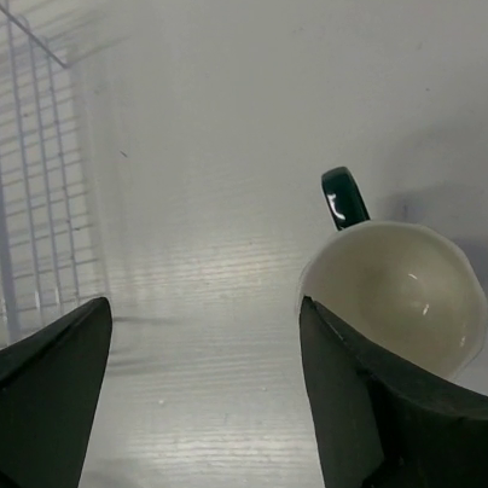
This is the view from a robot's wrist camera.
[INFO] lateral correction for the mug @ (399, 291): right 124 mm
